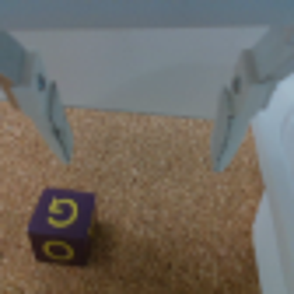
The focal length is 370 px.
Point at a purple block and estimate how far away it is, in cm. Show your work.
Position in the image: (61, 225)
Opposite edges: (57, 259), (65, 189)
Size in pixels = √((65 − 57)² + (259 − 189)²) = 70 px
Actual size ≈ 4.3 cm
Distance = focal length × actual size / size in pixels = 370 × 4.3 / 70 = 22.7 cm
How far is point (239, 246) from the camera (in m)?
0.262
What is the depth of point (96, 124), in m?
0.338
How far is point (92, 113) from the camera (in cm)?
34.8
